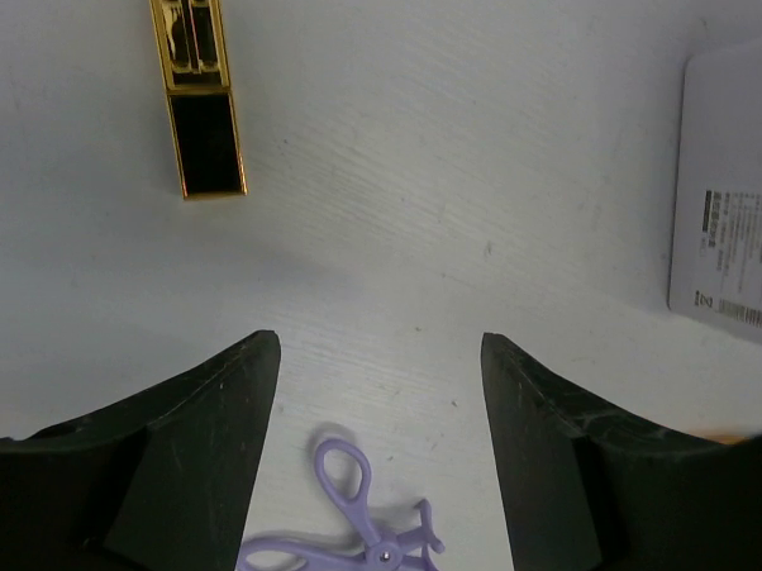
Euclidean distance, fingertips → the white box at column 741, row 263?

19.7 cm

